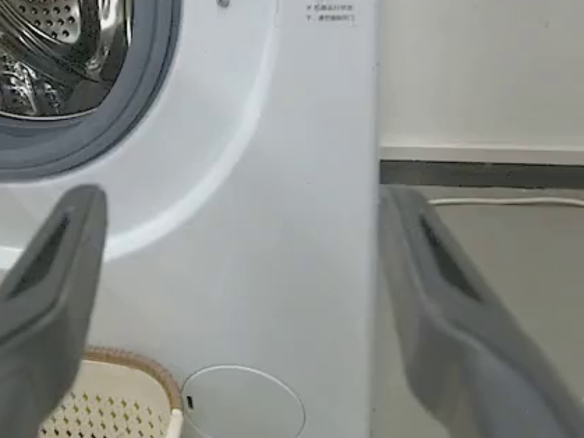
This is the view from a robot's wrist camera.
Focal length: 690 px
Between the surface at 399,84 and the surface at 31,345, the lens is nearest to the surface at 31,345.
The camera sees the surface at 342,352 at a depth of 56.1 cm.
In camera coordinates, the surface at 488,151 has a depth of 101.4 cm.
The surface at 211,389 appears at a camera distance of 61.0 cm.
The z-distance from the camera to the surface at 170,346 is 58.5 cm.
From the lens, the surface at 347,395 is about 59.0 cm away.
